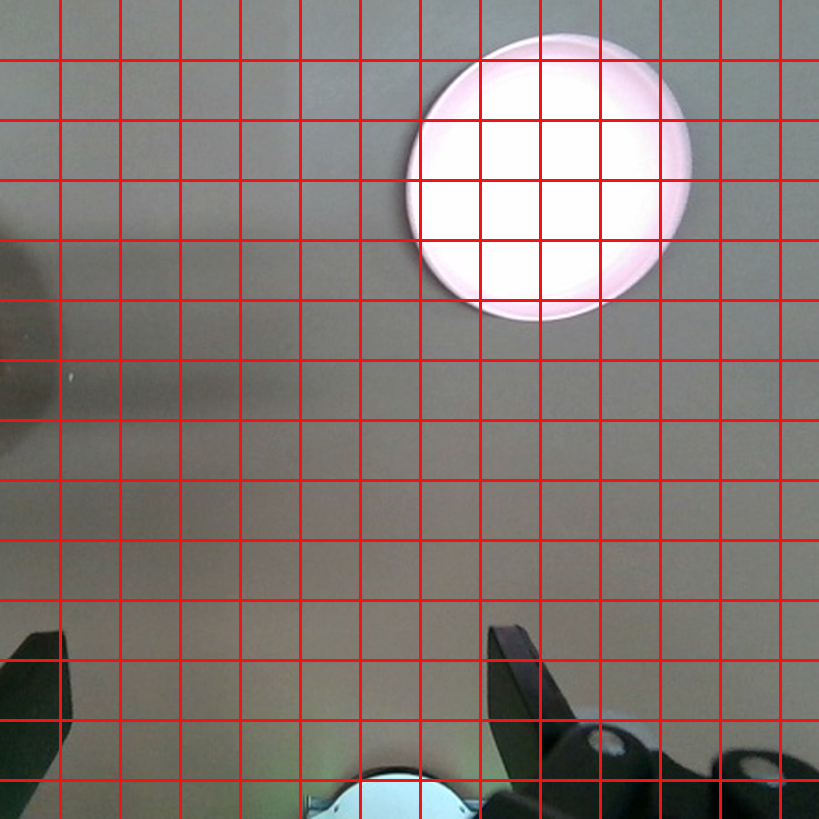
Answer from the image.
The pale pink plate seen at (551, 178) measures 20.2 cm across.
